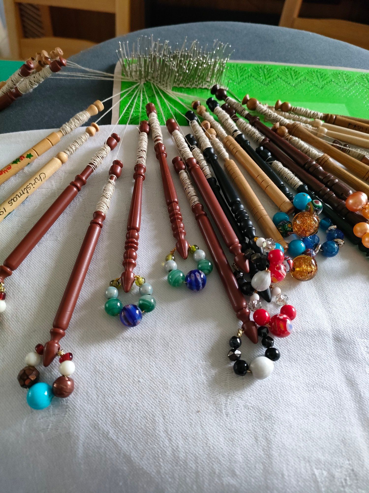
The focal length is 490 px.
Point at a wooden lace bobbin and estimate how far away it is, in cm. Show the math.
Location: (80, 267)
Opposite edges: (44, 365), (118, 161)
Span in pixels = √((118 - 44)² + (365 - 161)²) = 217 px
Real span ≈ 9.1 cm
Distance from the camera = focal length × real span / span in pixels = 490 × 9.1 / 217 = 20.5 cm
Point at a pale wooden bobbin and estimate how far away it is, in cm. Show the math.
Location: (255, 171)
Opposite edges: (198, 106), (290, 212)
Span in pixels = √((290 - 198)² + (212 - 106)²) = 140 px
Real span ≈ 7.1 cm
Distance from the camera = focal length × real span / span in pixels = 490 × 7.1 / 140 = 24.9 cm
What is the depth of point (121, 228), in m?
0.23
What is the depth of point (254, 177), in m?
0.25
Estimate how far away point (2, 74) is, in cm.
31.3
